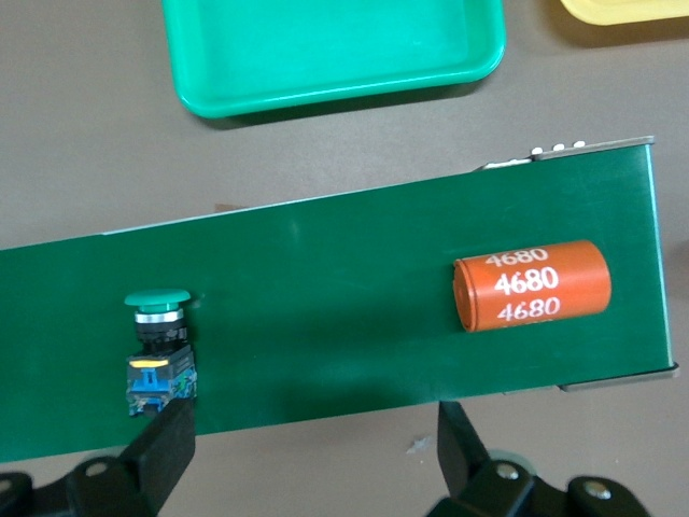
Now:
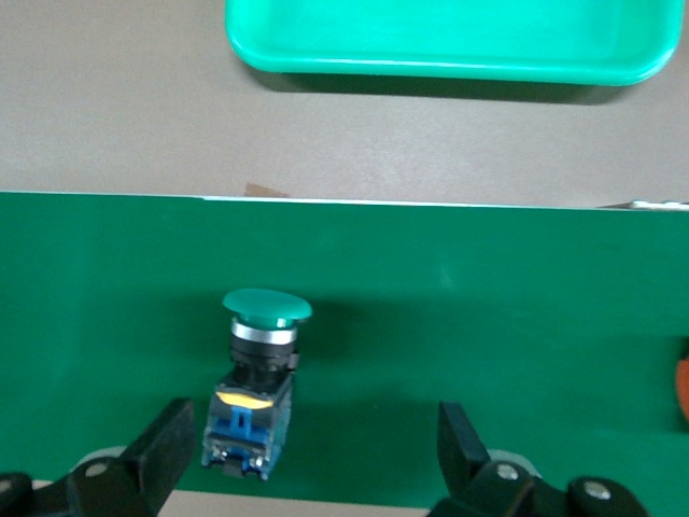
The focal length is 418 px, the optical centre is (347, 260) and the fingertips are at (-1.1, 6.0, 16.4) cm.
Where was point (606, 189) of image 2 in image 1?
[485, 156]
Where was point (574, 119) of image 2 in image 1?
[450, 109]
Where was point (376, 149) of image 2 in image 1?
[308, 159]
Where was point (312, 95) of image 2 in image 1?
[251, 128]
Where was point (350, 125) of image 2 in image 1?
[284, 145]
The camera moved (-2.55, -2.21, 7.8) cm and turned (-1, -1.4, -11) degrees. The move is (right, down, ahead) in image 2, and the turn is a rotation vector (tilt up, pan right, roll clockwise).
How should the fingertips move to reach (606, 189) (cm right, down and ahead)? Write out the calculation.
Match in image 1: (485, 156)
Lens distortion: small
Without the rotation = (485, 156) rotated by (1, 1.4, 11) degrees = (515, 177)
Disparity in x = 515 - 606 = -91 px
Pixels from centre = 515 - 347 = 168 px
Depth = (focal length * move right - pixels from centre * move ahead) / disparity = (418 * (-2.55) - 168 * 7.8) / (-91) = (-1065.9 - 1310.4) / (-91) = -2376.3 / (-91) = 26.1 cm
Right of the camera: about 16.3 cm
Down from the camera: about -4.5 cm
Offset = (right, down, depth) - fingertips = (16.3, -4.5, 26.1) - (-1.1, 6.0, 16.4) = (17.4, -10.5, 9.7) cm
Between the fingers? no
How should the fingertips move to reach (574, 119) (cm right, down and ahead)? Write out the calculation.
Match in image 1: (450, 109)
Lens distortion: small
Without the rotation = (450, 109) rotated by (1, 1.4, 11) degrees = (490, 123)
Disparity in x = 490 - 574 = -84 px
Pixels from centre = 490 - 347 = 143 px
Depth = (focal length * move right - pixels from centre * move ahead) / disparity = (418 * (-2.55) - 143 * 7.8) / (-84) = (-1065.9 - 1115.4) / (-84) = -2181.3 / (-84) = 26.0 cm
Right of the camera: about 14.2 cm
Down from the camera: about -8.9 cm
Offset = (right, down, depth) - fingertips = (14.2, -8.9, 26.0) - (-1.1, 6.0, 16.4) = (15.3, -14.9, 9.6) cm
Between the fingers? no
